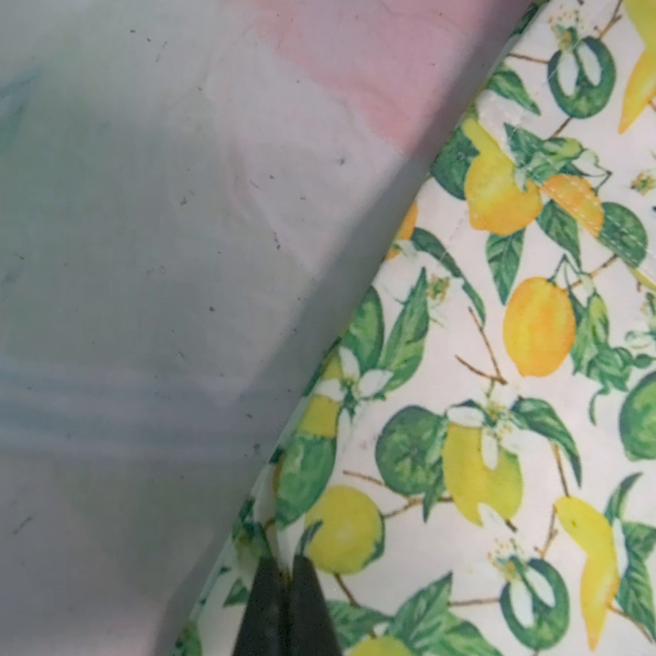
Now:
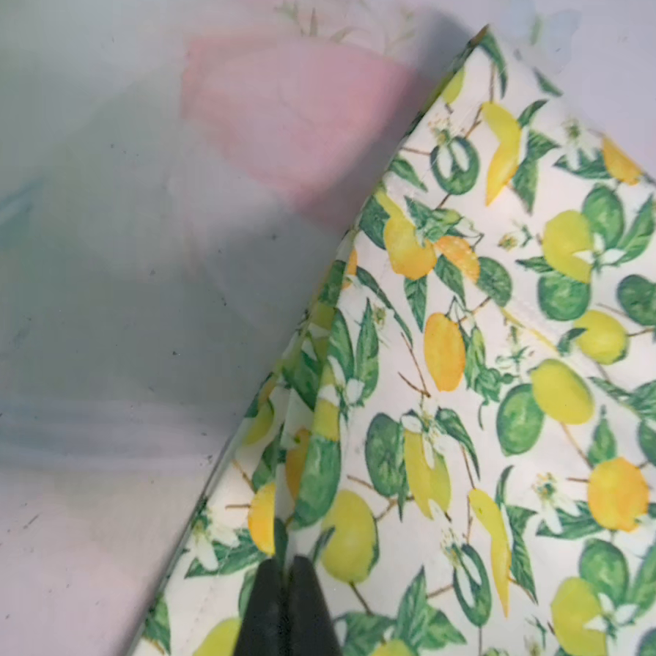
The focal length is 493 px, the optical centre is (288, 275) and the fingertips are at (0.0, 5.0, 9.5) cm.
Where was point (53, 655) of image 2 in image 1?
out of view
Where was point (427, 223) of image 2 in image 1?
[533, 159]
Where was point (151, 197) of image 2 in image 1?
[183, 101]
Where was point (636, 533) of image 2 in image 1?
out of view
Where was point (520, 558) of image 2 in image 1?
[636, 587]
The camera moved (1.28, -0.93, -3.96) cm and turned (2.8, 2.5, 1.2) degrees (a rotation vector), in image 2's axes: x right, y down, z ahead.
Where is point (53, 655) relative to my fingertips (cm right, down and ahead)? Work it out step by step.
In image 1: out of view, so can't triangulate
Depth by eye ≈ 13.5 cm
Right of the camera ≈ -6.4 cm
Down from the camera ≈ 9.7 cm
Offset = (right, down, depth) − fingertips = (-6.4, 9.7, 13.5) − (0.0, 5.0, 9.5) = (-6.4, 4.7, 4.0) cm
Is that point where the fingertips would close? no
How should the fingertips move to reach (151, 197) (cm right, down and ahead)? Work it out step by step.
In image 1: (183, 101)
Lens distortion: small
Without the rotation = (183, 101) rotated by (-2.8, -2.5, -1.2) degrees = (159, 128)
Disparity in y = 128 − 197 = -69 px
Pixels from centre = 128 − 275 = -147 px
Depth = (focal length × move down − pixels from centre × move ahead) ÷ disparity = (493 × (-0.93) − (-147) × (-3.96)) ÷ (-69) = (-458.49 − 582.12) ÷ (-69) = -1040.61 ÷ (-69) = 15.1 cm
Right of the camera ≈ -4.2 cm
Down from the camera ≈ -2.2 cm
Offset = (right, down, depth) − fingertips = (-4.2, -2.2, 15.1) − (0.0, 5.0, 9.5) = (-4.2, -7.2, 5.6) cm
Is that point where the fingertips would close? no
